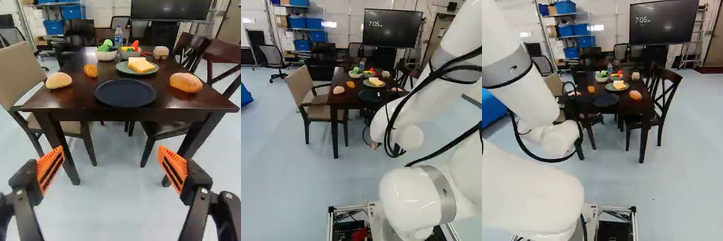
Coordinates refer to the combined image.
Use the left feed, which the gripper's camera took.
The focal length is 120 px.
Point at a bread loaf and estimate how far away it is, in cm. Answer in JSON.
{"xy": [185, 82], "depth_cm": 48.8}
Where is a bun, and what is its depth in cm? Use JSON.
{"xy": [59, 81], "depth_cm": 51.3}
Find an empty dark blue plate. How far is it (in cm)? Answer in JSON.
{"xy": [125, 93], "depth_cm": 49.3}
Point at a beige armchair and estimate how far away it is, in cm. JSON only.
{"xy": [11, 75], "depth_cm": 71.2}
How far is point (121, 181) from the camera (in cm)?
93.1
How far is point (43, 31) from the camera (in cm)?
305.4
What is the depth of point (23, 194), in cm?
10.3
